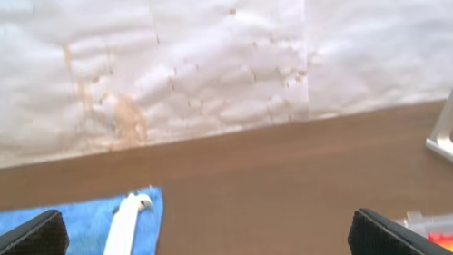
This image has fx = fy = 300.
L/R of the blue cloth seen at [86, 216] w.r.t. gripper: left
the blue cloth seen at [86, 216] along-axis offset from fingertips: 242 mm
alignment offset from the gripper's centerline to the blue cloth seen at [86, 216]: left by 185 mm, down by 250 mm
